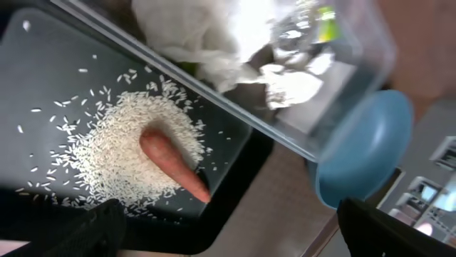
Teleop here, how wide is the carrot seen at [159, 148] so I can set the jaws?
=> About 24 mm, judging by the image.
